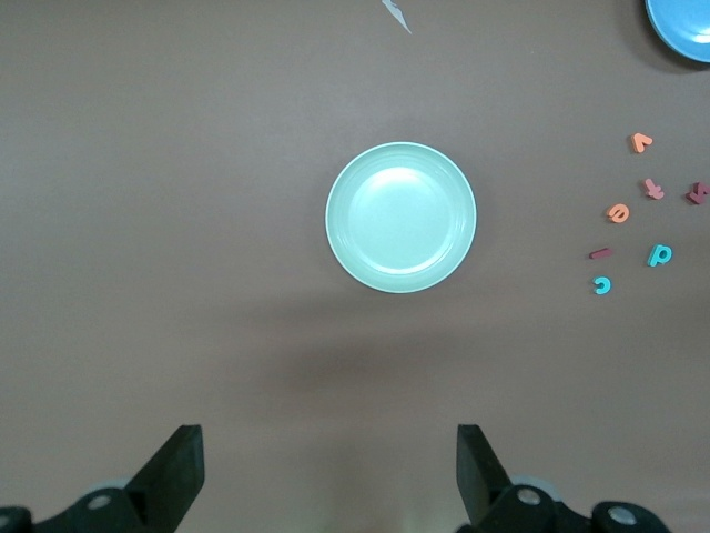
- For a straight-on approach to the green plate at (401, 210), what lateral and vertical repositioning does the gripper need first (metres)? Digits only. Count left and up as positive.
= [-0.067, +0.107]
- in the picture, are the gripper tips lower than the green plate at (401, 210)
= yes
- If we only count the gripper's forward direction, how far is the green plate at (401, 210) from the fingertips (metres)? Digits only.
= 0.426
